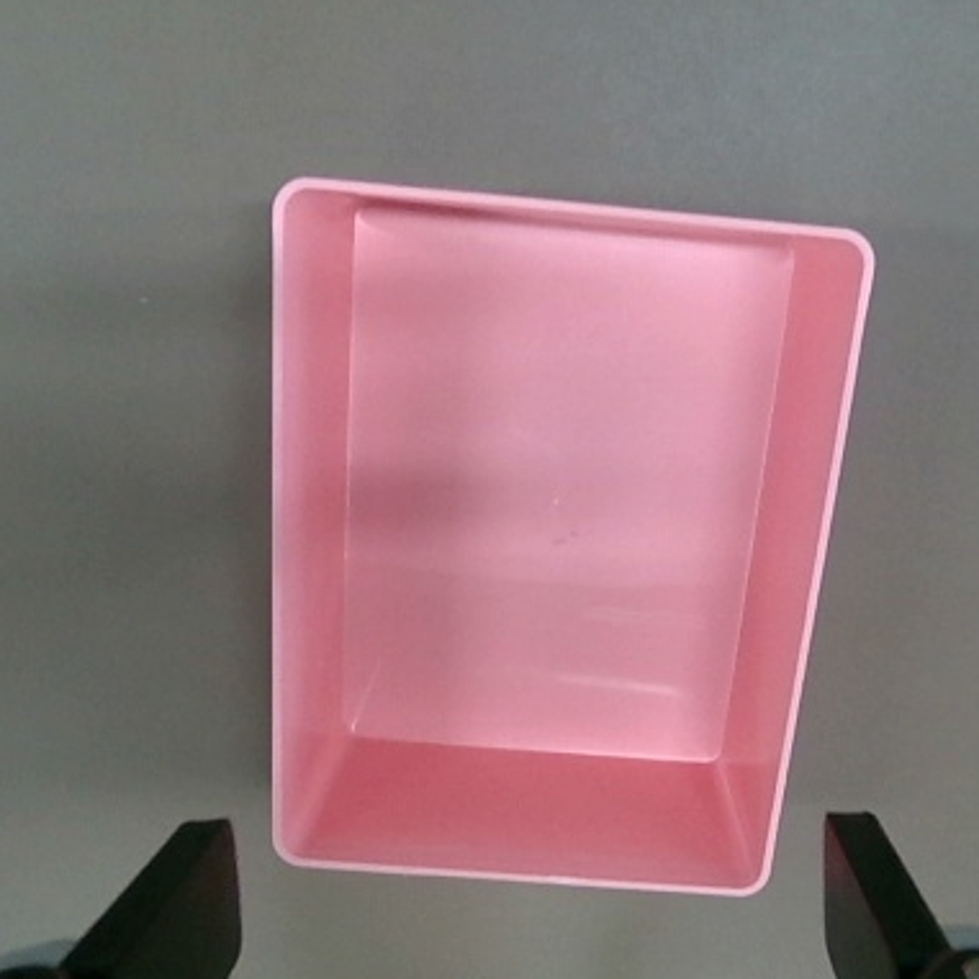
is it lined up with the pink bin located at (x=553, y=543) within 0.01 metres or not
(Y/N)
N

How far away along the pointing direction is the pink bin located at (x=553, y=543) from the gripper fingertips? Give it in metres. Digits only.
0.374

